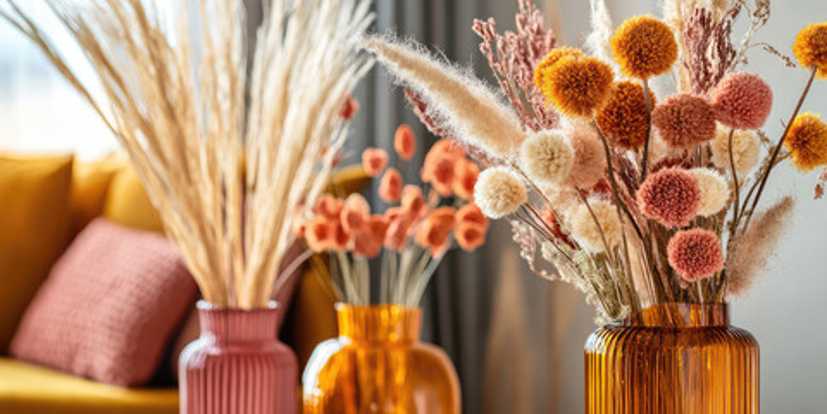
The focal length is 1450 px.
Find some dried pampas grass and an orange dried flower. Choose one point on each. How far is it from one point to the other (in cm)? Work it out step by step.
Dried pampas grass: pixel (452, 95), depth ~ 135.1 cm
Orange dried flower: pixel (578, 85), depth ~ 125.9 cm
Gap in the image plane ~ 10.7 cm
Depth gap = 135.1 - 125.9 = 9.2 cm
Distance = sqrt(gap in the image plane**2 + depth gap**2) = sqrt(10.7**2 + 9.2**2) = 14.1 cm
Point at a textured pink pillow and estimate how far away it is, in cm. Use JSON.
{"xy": [107, 306], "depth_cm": 286.2}
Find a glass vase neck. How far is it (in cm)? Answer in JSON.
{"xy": [681, 316], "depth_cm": 134.5}
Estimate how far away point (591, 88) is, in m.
1.259
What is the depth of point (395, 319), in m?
2.056
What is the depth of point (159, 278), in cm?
283.0
